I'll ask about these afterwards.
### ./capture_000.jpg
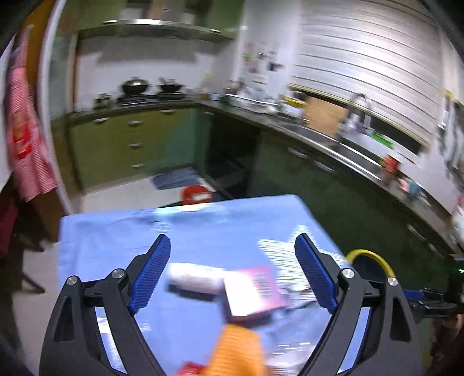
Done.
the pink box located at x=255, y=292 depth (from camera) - 0.8 feet
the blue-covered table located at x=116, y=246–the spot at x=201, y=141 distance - 5.2 feet
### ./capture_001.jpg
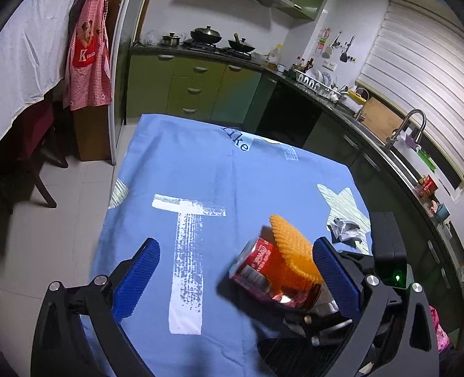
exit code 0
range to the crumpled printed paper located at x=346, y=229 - 1.1 feet
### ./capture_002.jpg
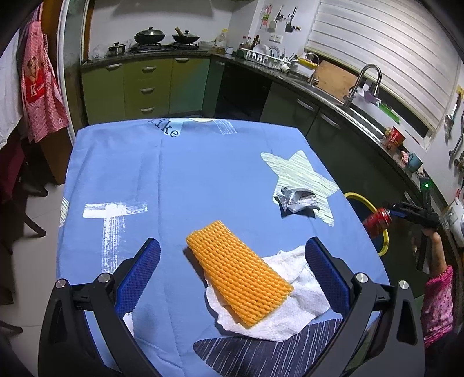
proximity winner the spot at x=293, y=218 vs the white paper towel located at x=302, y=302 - the white paper towel located at x=302, y=302
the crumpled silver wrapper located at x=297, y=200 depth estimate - 1.0 feet
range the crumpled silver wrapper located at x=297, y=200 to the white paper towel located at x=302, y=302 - 0.6 feet
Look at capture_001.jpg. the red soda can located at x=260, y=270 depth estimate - 0.7 feet
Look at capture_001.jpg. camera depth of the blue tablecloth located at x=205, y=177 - 1.2 feet
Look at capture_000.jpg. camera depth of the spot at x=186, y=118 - 5.4 feet
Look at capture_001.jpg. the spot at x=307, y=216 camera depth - 1.2 feet
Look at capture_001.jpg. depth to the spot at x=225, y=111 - 6.1 feet
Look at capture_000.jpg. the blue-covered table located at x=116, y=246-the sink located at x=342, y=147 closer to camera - the blue-covered table
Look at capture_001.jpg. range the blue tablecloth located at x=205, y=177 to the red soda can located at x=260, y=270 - 0.7 feet
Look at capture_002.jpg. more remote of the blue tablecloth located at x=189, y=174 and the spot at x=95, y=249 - the blue tablecloth located at x=189, y=174
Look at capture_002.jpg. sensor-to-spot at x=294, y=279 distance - 0.7 feet
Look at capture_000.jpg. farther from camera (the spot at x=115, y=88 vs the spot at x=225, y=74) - the spot at x=225, y=74
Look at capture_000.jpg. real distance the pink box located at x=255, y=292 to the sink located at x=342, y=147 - 3.9 feet
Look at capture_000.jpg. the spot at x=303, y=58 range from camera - 4.1 feet
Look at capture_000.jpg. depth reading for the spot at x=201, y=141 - 5.7 feet
